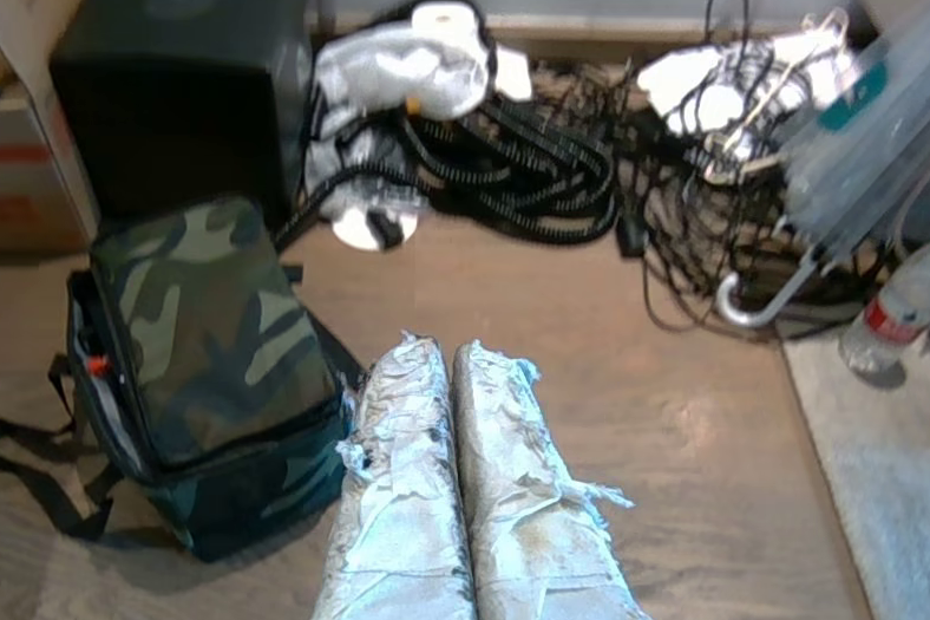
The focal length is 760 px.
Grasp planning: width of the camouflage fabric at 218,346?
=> Around 17.0 centimeters, I'd say.
